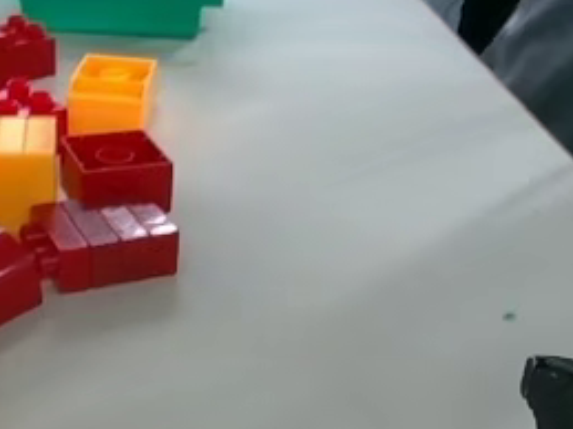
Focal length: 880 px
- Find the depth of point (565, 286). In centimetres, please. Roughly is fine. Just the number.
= 31
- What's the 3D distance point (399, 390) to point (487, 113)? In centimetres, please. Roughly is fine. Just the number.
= 24
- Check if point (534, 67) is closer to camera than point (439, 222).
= No.
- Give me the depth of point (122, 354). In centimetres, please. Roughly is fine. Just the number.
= 24
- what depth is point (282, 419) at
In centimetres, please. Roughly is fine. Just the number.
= 23
